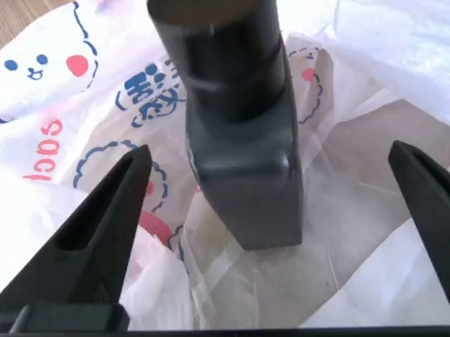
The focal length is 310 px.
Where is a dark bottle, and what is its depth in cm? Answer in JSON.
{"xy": [236, 85], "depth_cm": 7.7}
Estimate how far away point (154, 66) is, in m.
0.207
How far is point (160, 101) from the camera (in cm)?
21.2
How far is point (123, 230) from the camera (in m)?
0.093
